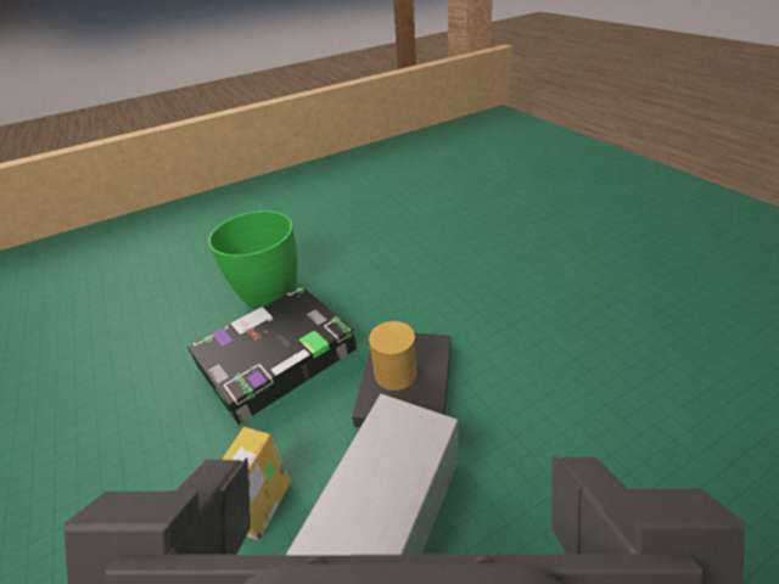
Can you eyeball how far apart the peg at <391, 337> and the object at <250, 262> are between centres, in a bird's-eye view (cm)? 21cm.
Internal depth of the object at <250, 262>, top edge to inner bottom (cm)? 8cm.
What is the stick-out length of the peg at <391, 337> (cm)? 5cm.
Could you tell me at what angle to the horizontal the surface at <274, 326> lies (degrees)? 0 deg.
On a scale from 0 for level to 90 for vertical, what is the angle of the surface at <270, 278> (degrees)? 83 deg.
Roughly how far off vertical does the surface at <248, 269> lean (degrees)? 3 deg.
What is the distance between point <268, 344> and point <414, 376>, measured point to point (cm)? 14cm.
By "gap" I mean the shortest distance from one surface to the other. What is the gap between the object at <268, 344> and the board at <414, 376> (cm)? 2cm.
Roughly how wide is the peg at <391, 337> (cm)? 4cm.
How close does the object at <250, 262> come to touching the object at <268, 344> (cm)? 1cm.
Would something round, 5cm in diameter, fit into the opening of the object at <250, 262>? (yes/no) Yes.
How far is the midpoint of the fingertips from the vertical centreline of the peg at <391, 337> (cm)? 20cm.
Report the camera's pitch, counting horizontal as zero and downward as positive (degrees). 39 deg.
